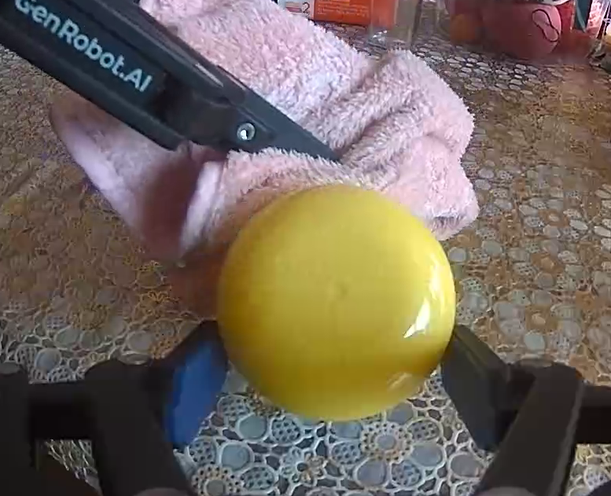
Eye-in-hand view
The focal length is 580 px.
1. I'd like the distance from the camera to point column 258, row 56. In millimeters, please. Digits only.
170
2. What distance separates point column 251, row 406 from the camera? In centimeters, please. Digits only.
22.6
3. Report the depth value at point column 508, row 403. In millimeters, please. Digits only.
95
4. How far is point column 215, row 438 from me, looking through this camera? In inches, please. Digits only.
8.4
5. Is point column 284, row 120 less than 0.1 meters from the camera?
no
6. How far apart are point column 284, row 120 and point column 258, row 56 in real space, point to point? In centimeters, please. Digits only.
2.4
